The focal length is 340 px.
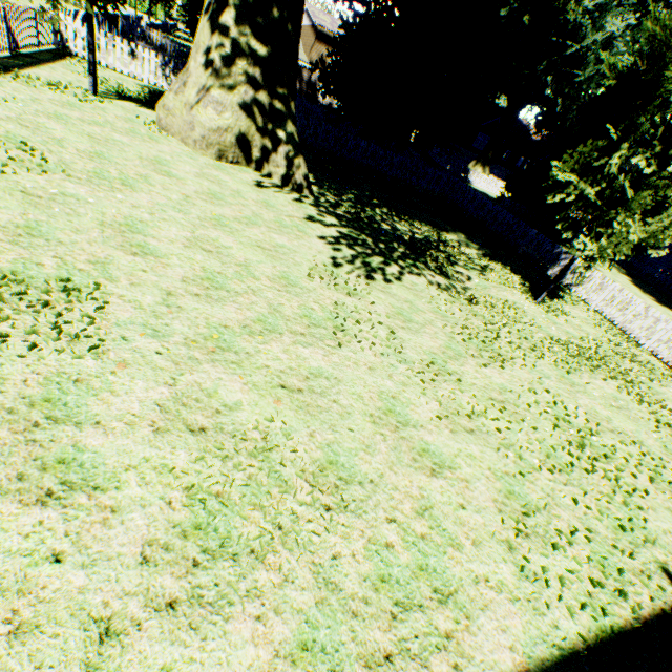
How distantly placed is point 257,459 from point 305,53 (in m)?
51.5

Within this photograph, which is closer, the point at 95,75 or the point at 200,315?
the point at 200,315

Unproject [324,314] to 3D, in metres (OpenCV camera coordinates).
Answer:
(-0.21, -0.40, 6.29)

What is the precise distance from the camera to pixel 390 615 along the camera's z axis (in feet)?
9.73

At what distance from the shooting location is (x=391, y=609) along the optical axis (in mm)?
3006

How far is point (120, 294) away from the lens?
472 cm

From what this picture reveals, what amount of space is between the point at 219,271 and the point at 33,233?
2.67 meters

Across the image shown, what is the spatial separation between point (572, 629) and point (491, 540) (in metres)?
1.02

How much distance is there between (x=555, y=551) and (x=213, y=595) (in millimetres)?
4038

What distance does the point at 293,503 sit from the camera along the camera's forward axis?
3.40 m

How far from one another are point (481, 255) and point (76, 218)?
14828 millimetres

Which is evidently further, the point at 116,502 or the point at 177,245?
the point at 177,245

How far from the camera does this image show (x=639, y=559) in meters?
4.58

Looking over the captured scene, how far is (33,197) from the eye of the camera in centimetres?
568

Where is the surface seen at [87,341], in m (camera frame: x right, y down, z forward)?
(-2.91, 0.07, 3.94)

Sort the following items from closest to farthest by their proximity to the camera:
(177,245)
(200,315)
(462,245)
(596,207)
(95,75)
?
(200,315) → (177,245) → (596,207) → (95,75) → (462,245)

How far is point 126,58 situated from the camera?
1479cm

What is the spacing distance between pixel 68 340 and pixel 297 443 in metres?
2.89

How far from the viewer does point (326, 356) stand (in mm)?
5363

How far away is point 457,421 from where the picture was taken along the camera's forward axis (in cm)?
537

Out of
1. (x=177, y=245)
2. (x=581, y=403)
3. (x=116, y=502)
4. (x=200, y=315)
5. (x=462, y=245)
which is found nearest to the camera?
(x=116, y=502)

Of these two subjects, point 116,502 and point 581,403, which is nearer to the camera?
point 116,502

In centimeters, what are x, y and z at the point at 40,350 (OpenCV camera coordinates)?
(-319, 15, 362)
